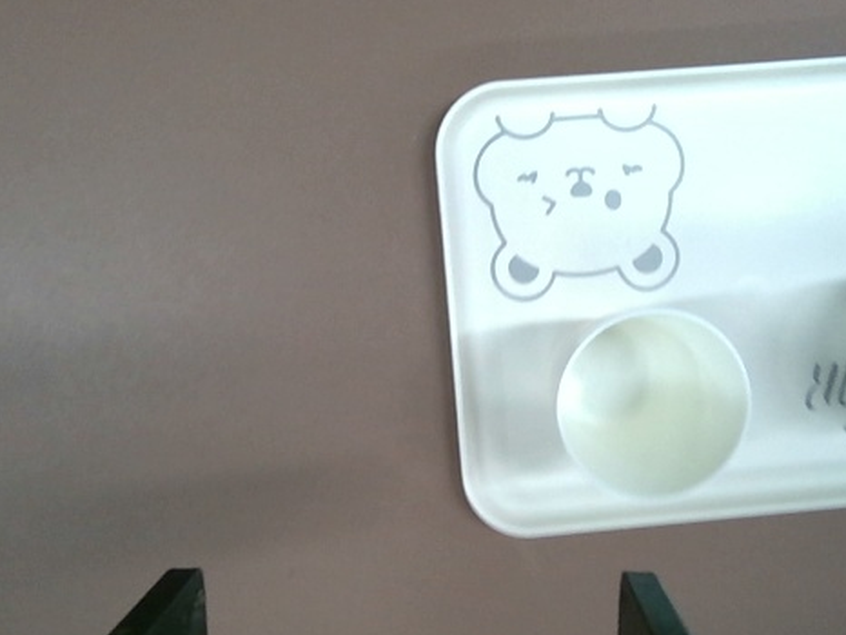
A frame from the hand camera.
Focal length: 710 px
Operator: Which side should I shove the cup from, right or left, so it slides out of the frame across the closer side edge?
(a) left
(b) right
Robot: a
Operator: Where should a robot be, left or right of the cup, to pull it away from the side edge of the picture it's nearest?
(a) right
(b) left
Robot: b
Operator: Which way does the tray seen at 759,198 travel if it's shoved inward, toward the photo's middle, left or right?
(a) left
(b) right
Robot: a
